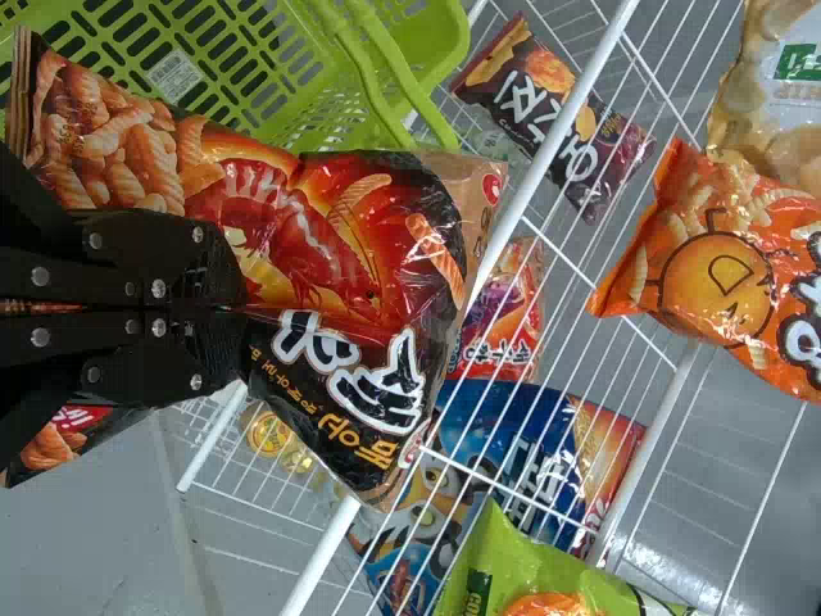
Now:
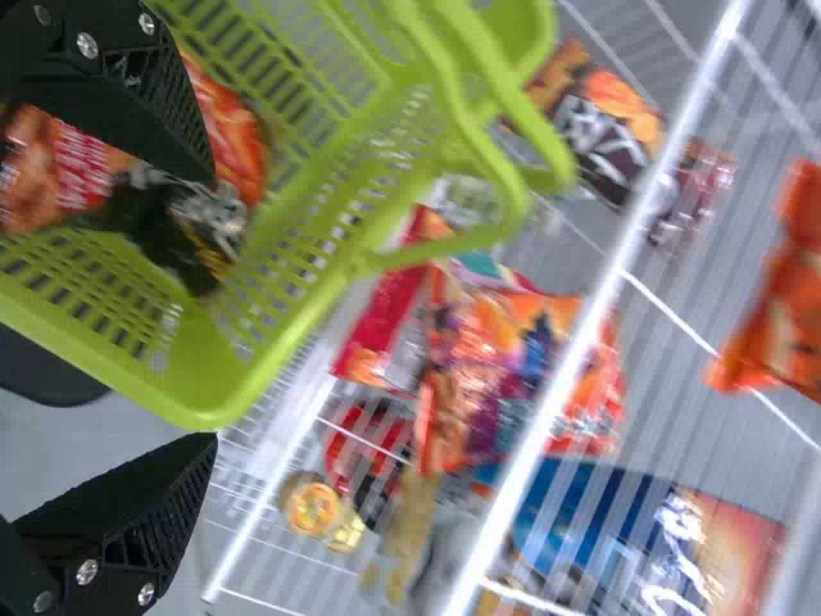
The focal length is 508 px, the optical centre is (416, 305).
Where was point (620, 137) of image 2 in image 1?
[555, 111]
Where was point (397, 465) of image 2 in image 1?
hidden
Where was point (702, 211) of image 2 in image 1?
[620, 181]
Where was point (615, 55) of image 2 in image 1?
[554, 35]
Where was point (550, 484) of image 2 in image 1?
[476, 402]
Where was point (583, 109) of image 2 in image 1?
[524, 83]
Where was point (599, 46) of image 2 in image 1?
[544, 25]
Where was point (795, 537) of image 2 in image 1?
[652, 435]
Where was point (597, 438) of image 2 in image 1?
[516, 367]
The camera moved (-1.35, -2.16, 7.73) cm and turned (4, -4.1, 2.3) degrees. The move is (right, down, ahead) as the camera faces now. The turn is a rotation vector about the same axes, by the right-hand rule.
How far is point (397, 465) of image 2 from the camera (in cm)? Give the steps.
Same point in image 1: hidden, so can't triangulate
Depth ≈ 53.8 cm
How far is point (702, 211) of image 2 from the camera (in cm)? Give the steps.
Same point in image 1: (620, 181)
Lens distortion: small
Without the rotation = (620, 181) rotated by (-4, 4.1, -2.3) degrees = (655, 206)
Parallax in x = 655 - 702 = -47 px
Pixels from centre = 655 - 416 = 239 px
Depth = (focal length * move right - pixels from centre * move ahead) / parallax = (508 * (-1.35) - 239 * 7.73) / (-47) = (-685.8 - 1847.47) / (-47) = -2533.27 / (-47) = 53.9 cm
